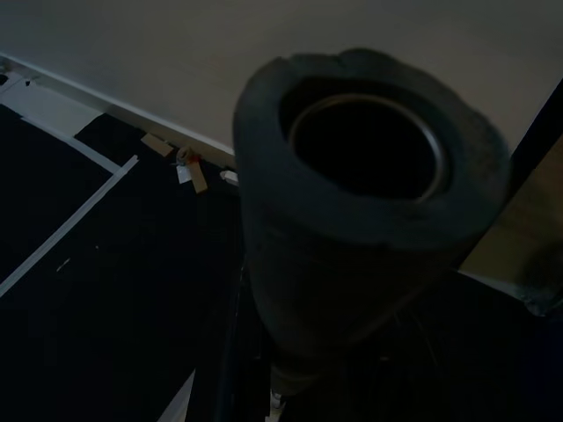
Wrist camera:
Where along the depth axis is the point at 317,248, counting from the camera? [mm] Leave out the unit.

49

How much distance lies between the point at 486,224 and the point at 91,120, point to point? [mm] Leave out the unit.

1130

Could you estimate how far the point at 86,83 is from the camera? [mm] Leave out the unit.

950

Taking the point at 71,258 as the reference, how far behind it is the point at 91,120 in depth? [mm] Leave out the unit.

201

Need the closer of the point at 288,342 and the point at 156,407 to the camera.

point at 288,342

